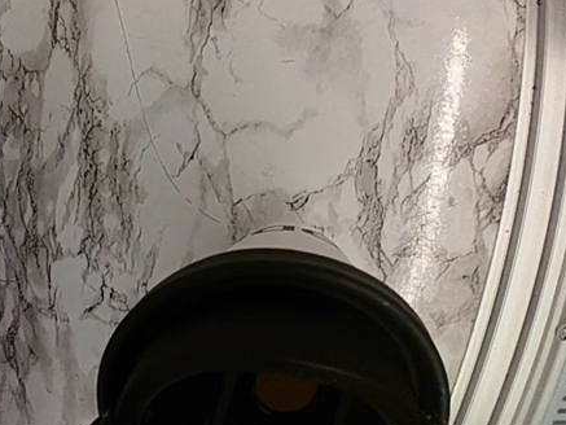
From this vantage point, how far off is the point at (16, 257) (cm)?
roughly 26.2 centimeters

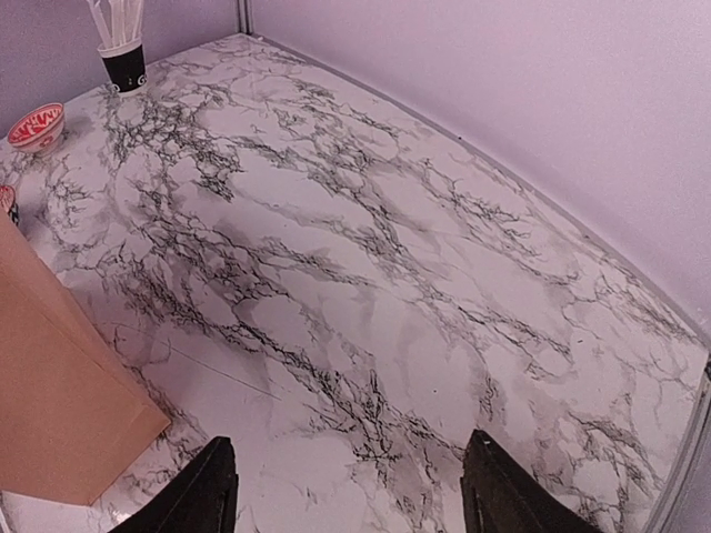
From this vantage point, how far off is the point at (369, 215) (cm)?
roughly 42.6 centimeters

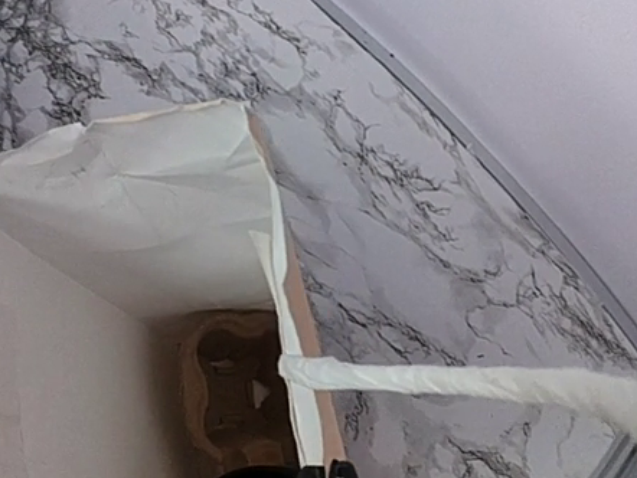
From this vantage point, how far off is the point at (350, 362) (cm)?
roughly 39.7 centimeters

